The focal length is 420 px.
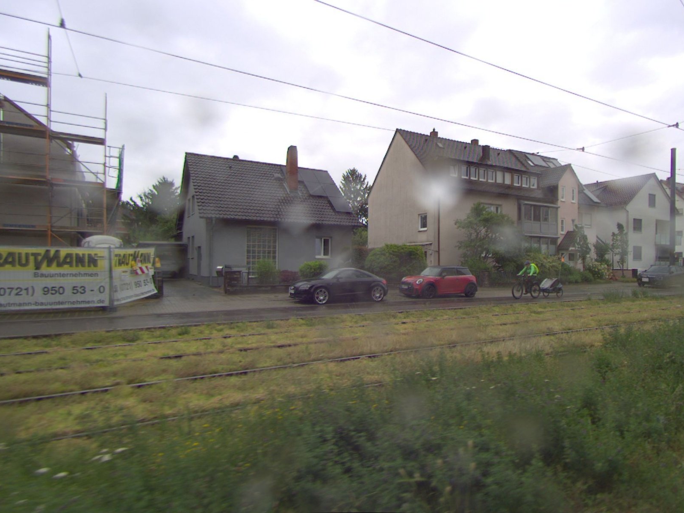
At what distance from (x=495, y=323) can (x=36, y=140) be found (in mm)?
21348

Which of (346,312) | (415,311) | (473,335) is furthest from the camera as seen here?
(415,311)

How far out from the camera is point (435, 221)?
30448 millimetres

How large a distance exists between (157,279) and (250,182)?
10624mm

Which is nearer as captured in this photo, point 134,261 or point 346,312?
point 346,312

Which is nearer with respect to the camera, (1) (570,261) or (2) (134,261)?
(2) (134,261)

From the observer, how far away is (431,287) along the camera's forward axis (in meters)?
18.6

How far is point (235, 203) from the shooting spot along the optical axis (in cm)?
2400

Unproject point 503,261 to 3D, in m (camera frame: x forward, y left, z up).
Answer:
(27.63, -10.81, -0.32)

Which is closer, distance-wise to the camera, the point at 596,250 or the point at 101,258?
the point at 101,258

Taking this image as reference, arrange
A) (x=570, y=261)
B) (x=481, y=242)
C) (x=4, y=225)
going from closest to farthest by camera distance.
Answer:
(x=4, y=225), (x=481, y=242), (x=570, y=261)

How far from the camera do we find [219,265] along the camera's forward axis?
849 inches

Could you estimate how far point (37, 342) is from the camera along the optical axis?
7915 mm

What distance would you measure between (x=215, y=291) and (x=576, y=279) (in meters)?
26.0

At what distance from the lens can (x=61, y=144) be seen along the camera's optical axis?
20.5 meters

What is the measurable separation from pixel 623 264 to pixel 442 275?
112 feet

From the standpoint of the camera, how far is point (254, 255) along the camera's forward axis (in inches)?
964

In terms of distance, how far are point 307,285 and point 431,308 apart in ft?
17.5

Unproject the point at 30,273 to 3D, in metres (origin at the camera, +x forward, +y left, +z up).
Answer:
(12.79, 9.09, -0.49)

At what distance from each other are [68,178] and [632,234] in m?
49.2

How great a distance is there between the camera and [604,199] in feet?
146

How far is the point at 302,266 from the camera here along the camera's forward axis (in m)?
21.0

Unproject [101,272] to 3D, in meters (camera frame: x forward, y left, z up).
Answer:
(13.53, 7.47, -0.49)
